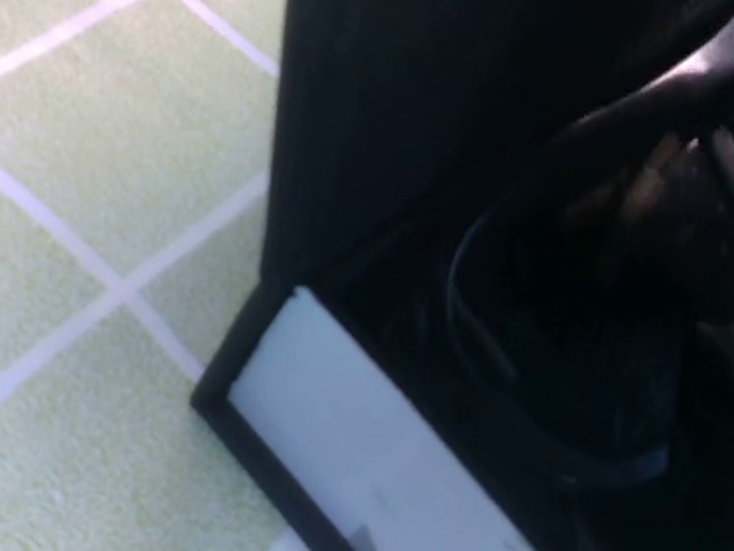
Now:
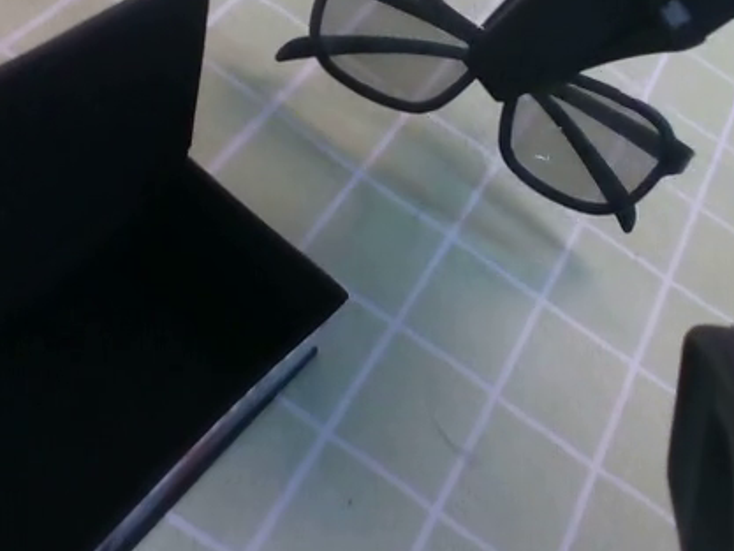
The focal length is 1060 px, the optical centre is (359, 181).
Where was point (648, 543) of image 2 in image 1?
out of view
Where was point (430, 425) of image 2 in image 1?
out of view
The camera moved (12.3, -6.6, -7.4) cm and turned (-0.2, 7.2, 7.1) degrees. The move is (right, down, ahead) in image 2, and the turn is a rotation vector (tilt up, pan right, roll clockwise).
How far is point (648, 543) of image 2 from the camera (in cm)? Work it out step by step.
Match in image 1: out of view, so can't triangulate
Depth ≈ 32.9 cm
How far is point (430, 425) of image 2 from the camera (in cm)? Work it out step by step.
Match in image 1: out of view, so can't triangulate
Depth ≈ 32.5 cm
